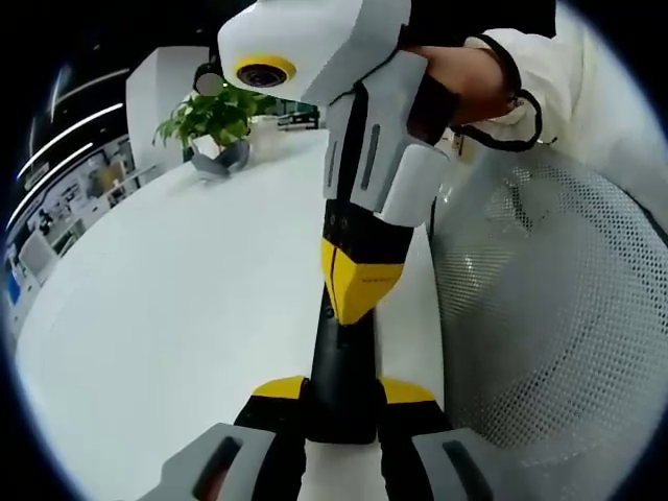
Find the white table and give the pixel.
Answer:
[188, 303]

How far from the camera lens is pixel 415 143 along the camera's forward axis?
6.7cm

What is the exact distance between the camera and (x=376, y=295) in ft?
0.374

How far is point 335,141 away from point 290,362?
14.2cm

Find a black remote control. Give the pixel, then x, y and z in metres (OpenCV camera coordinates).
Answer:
(342, 376), at (-0.002, 0.066, 0.123)

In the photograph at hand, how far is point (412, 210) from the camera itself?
0.081 metres

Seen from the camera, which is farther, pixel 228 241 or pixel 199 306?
pixel 228 241

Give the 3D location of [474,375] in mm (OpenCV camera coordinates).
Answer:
(91, 76, 122)

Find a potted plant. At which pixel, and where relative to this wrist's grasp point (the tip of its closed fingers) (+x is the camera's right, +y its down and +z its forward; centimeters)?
(214, 120), offset (-36.1, -45.8, 30.8)

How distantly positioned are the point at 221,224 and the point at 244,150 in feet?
1.151

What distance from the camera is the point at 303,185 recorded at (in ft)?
1.257

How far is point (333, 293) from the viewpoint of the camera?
0.408 ft

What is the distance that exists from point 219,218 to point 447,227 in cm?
32.1

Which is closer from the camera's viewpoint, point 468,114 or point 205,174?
point 468,114

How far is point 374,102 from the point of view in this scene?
0.073 meters

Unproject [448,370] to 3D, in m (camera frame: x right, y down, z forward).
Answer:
(0.076, 0.076, 0.138)

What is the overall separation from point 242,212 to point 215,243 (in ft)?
0.273

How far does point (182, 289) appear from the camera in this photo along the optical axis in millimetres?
185

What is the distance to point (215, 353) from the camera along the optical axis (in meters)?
0.137

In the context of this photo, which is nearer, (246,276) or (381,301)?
(381,301)
